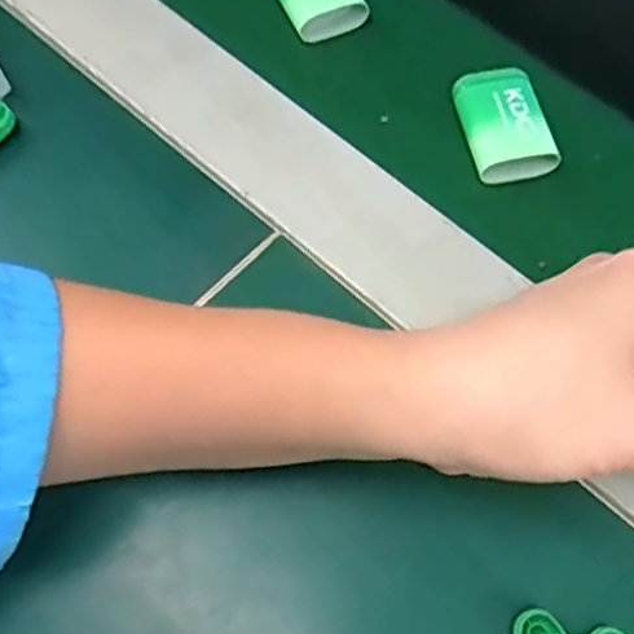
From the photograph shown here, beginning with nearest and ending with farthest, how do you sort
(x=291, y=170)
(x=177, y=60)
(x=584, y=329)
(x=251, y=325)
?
(x=584, y=329), (x=251, y=325), (x=291, y=170), (x=177, y=60)

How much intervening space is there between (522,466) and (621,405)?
3.1 cm

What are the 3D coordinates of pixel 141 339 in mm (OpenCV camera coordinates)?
(-51, 7, 230)

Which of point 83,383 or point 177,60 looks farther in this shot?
point 177,60

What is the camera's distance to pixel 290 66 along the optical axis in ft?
2.177

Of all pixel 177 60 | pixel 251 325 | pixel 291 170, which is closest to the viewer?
pixel 251 325

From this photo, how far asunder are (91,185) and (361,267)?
0.398 ft

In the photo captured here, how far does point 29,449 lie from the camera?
0.716 ft

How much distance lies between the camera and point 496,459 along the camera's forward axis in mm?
208

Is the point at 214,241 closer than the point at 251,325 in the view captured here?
No

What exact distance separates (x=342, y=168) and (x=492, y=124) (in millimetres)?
67

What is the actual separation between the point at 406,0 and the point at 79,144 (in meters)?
0.414

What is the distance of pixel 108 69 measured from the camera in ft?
1.264

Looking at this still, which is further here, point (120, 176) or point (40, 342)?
point (120, 176)

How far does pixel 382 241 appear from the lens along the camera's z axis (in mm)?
332

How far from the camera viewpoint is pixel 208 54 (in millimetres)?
358

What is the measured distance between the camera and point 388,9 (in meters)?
0.664

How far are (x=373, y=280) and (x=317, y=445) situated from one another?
0.128 metres

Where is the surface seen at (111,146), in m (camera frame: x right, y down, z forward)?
(-0.089, -0.074, 0.346)

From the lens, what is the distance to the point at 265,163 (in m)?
0.337

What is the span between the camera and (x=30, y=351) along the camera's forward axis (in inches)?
8.64

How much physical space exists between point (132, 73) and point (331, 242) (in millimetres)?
133

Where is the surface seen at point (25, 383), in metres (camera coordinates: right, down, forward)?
(-0.079, 0.018, 0.216)
